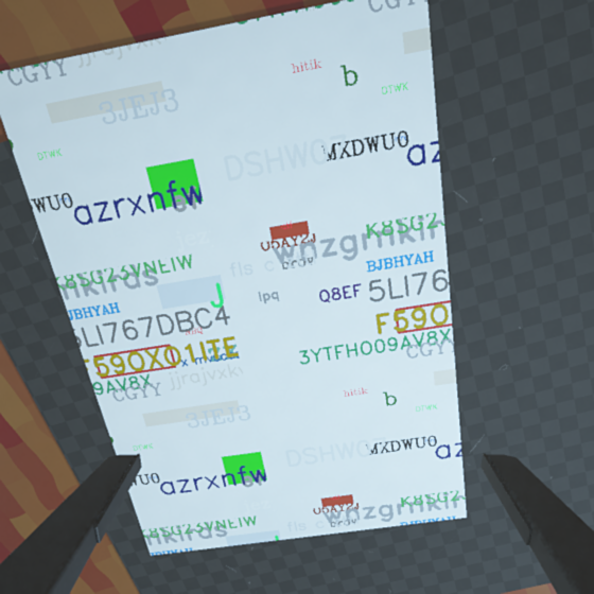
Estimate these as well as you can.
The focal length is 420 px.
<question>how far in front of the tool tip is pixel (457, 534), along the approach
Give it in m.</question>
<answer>0.122 metres</answer>
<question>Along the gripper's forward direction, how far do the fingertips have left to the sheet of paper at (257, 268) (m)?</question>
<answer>0.123 metres</answer>
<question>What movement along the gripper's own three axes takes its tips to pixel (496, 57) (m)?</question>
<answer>Right: 0.087 metres, up: 0.126 metres and forward: 0.124 metres</answer>
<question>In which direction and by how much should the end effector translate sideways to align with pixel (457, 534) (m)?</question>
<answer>Right: 0.098 metres</answer>
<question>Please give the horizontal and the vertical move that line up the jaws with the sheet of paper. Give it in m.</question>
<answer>Left: 0.028 metres and up: 0.025 metres</answer>
